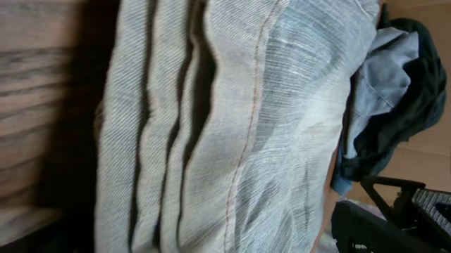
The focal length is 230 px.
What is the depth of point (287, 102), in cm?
11.6
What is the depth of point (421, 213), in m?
0.27
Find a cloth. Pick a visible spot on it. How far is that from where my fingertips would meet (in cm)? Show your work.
Where the fingertips would meet: at (224, 207), depth ≈ 9.5 cm
Cloth: at (381, 77), depth ≈ 44.7 cm
Ahead = object depth − fingertip depth = 44.7 − 9.5 = 35.2 cm
Right of the fingertips ≈ 30.6 cm
Down from the fingertips ≈ -13.1 cm
Total distance = √(ahead² + right² + down²) = √(35.2² + 30.6² + (-13.1)²) = 48.4 cm
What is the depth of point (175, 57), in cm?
6.3
